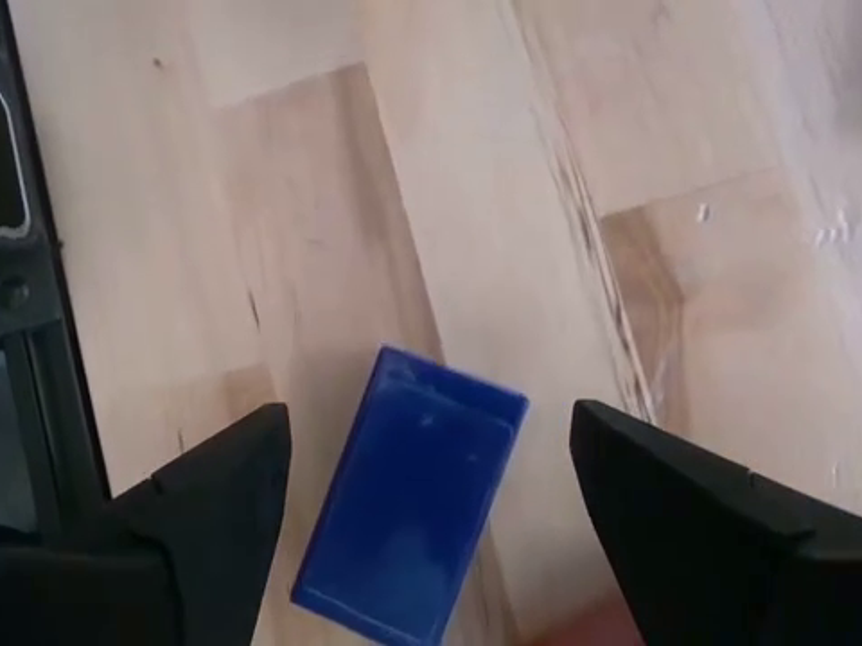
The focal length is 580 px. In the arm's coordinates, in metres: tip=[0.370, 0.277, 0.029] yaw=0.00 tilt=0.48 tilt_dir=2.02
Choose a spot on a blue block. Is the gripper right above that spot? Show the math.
Blue block: at (412, 494)
Going straight down, the gripper lands at: (453, 413)
Gap right in the image ≈ -0.010 m
Gap up in the image ≈ -0.017 m
Image right, in the arm's axes = (cos(yaw), sin(yaw)) = (cos(0.00), sin(0.00)) = (1.000, 0.000)
Image up, in the arm's axes = (-sin(yaw), cos(yaw)) = (0.000, 1.000)
Move = gap right × image right + gap up × image up = -0.010 × (1.000, 0.000) + (-0.017) × (0.000, 1.000) = (-0.010, -0.017) m
Goal = tip + move = (0.370, 0.277) + (-0.010, -0.017) = (0.360, 0.260) m
Length of the move = √((-0.010)² + (-0.017)²) = 0.01972 m
Lined up (within 0.02 m)? 0.01972 < 0.02, so yes
